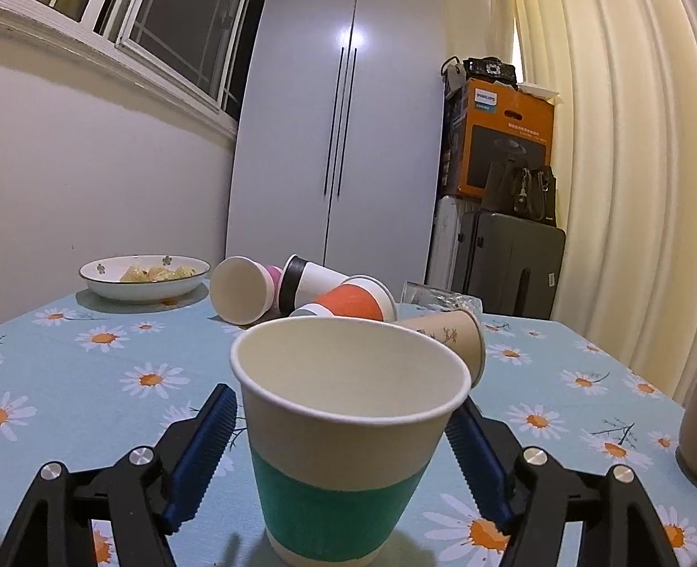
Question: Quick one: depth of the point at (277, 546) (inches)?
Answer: Maybe 4.0 inches.

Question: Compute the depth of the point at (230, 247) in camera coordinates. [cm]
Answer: Estimated at 162.8 centimeters.

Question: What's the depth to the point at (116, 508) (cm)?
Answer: Approximately 4.7 centimeters.

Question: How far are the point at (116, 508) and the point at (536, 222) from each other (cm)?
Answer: Straight line: 132.0 centimeters.

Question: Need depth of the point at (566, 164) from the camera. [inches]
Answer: 44.4 inches, roughly.

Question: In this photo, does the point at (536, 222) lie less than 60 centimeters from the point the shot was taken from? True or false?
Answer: false

